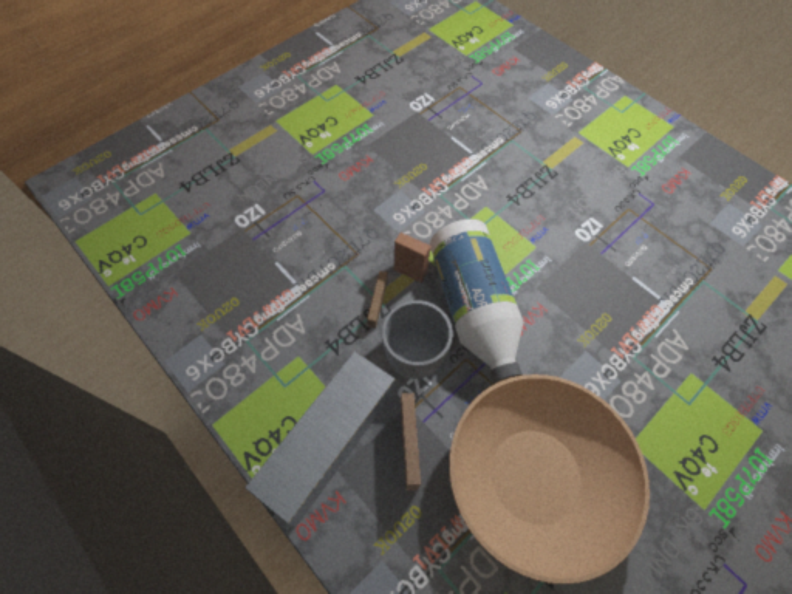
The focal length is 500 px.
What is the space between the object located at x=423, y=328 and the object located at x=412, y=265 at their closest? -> 2.0 inches
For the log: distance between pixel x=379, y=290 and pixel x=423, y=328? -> 2.6 inches
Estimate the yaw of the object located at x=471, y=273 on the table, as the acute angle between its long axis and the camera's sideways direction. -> 76°
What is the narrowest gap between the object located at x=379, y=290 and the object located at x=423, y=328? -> 0.7 inches
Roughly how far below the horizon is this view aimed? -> 63°
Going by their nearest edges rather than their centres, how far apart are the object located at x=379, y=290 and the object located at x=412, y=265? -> 0.7 inches
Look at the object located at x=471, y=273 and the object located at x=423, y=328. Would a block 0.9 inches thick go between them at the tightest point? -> No
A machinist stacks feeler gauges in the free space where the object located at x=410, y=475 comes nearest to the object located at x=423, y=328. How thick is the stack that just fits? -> 1.0 inches
